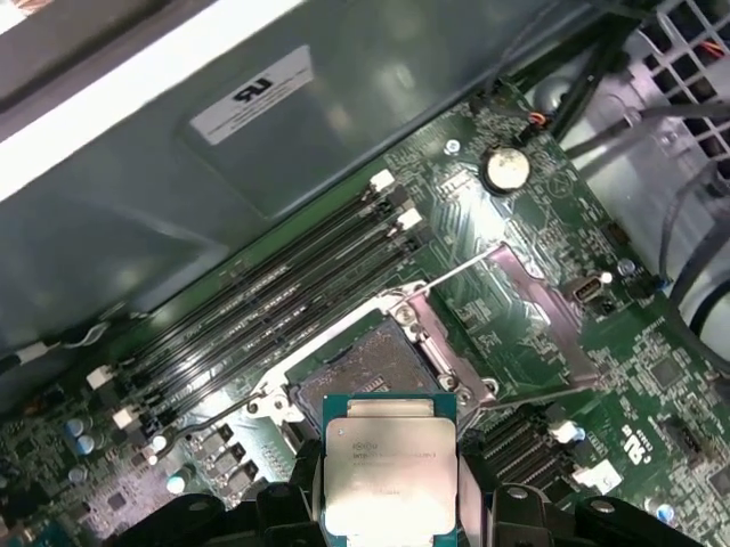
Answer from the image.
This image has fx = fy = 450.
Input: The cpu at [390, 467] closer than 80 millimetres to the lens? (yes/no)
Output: No
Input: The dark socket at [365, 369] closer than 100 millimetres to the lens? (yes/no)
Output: No
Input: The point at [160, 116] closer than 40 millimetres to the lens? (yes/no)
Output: No
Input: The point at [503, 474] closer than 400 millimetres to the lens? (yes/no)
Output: Yes
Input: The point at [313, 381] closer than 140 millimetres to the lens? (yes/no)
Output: No
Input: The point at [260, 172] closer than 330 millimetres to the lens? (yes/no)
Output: Yes
